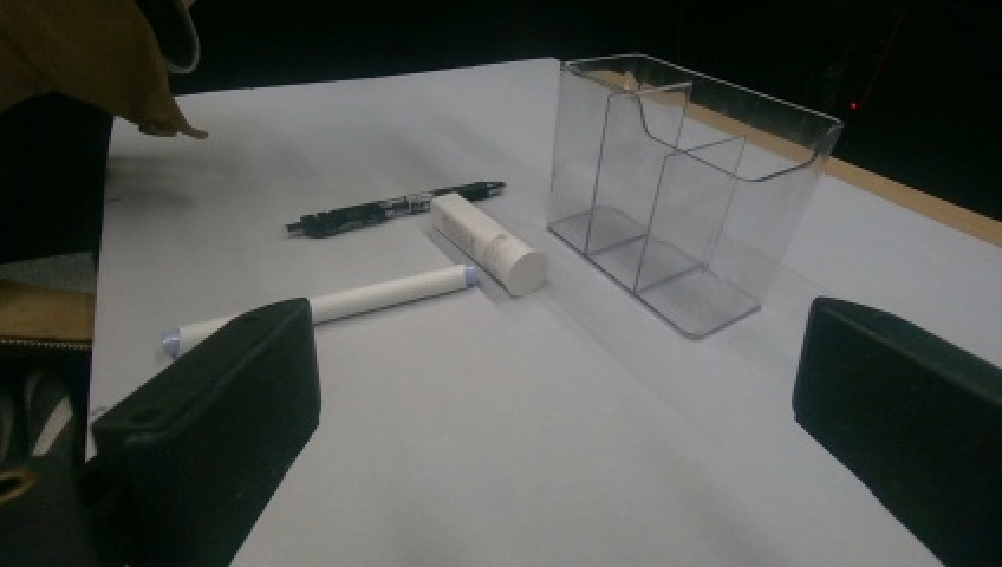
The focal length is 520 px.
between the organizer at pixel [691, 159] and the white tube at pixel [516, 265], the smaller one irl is the white tube.
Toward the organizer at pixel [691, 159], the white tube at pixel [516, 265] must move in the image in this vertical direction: up.
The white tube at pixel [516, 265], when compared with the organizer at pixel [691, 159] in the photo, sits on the left.
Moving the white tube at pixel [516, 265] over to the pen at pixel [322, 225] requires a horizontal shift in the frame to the left.
